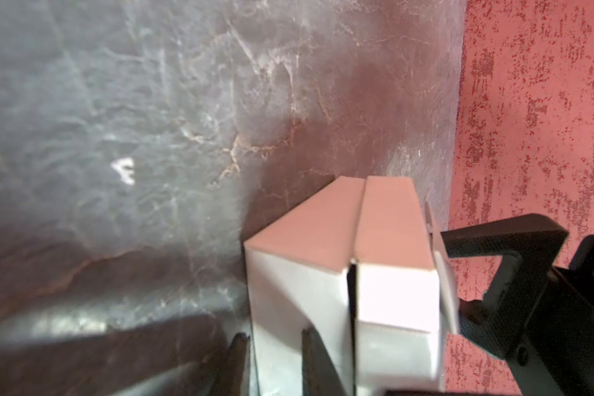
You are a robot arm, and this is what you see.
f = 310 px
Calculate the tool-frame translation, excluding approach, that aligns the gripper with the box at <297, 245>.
right 6 millimetres, up 27 millimetres
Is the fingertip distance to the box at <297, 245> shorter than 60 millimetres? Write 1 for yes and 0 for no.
1
